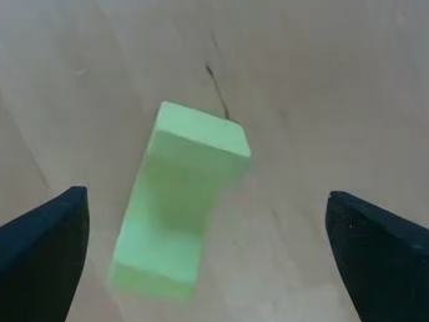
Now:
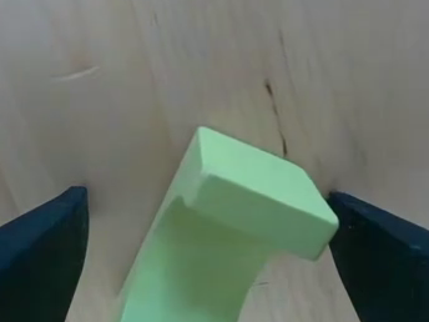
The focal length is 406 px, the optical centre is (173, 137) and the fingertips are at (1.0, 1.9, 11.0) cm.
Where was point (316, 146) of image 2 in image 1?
[247, 108]
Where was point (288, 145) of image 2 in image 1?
[228, 108]
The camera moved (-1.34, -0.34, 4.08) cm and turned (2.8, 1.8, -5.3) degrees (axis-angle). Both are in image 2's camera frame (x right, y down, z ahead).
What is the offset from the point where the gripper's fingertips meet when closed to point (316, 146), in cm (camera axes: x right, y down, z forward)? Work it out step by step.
In image 1: (247, 108)
Lens distortion: small
Corrected for the turn = (247, 108) rotated by (-2.8, -1.8, 5.3) degrees = (235, 134)
Parallax in x = 235 - 316 = -81 px
Pixels from centre = 235 - 173 = 62 px
Depth = (focal length * move right - pixels from centre * move ahead) / parallax = (406 * (-1.34) - 62 * 4.08) / (-81) = (-544.04 - 252.96) / (-81) = -797 / (-81) = 9.8 cm
Right of the camera = (x - centre x) * depth / focal length = (316 - 173) * 9.8 / 406 = 3.5 cm
Down from the camera = (y - centre y) * depth / focal length = (146 - 137) * 9.8 / 406 = 0.2 cm
Offset = (right, down, depth) - fingertips = (3.5, 0.2, 9.8) - (1.0, 1.9, 11.0) = (2.5, -1.7, -1.2) cm
Between the fingers? no
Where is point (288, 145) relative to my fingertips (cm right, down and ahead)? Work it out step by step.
In image 1: (228, 108)
Lens distortion: small
Corrected for the turn = (228, 108) rotated by (-2.8, -1.8, 5.3) degrees = (216, 133)
Parallax in x = 216 - 288 = -72 px
Pixels from centre = 216 - 173 = 43 px
Depth = (focal length * move right - pixels from centre * move ahead) / parallax = (406 * (-1.34) - 43 * 4.08) / (-72) = (-544.04 - 175.44) / (-72) = -719.48 / (-72) = 10.0 cm
Right of the camera = (x - centre x) * depth / focal length = (288 - 173) * 10.0 / 406 = 2.8 cm
Down from the camera = (y - centre y) * depth / focal length = (145 - 137) * 10.0 / 406 = 0.2 cm
Offset = (right, down, depth) - fingertips = (2.8, 0.2, 10.0) - (1.0, 1.9, 11.0) = (1.8, -1.7, -1.0) cm
Between the fingers? no
